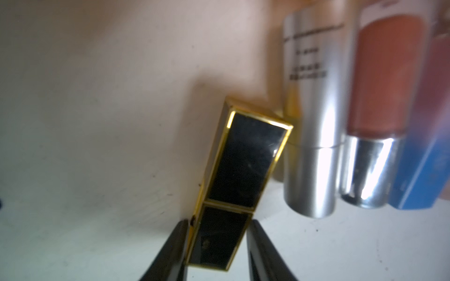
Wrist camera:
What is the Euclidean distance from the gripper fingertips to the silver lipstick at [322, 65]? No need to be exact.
Looks like 9 cm.
